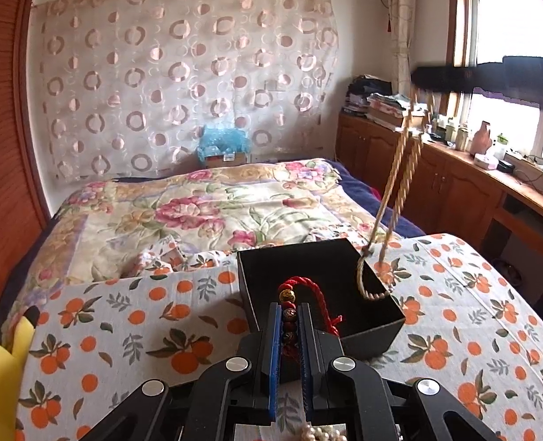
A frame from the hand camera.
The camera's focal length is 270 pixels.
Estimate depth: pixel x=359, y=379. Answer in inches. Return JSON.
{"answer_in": 2.5}
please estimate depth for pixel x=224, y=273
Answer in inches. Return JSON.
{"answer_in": 12.9}
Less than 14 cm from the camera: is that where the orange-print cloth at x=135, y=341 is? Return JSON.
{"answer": false}
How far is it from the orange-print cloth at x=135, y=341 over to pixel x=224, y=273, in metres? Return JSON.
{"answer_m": 0.138}
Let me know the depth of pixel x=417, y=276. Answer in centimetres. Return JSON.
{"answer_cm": 33.2}
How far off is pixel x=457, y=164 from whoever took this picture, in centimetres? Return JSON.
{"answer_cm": 117.3}
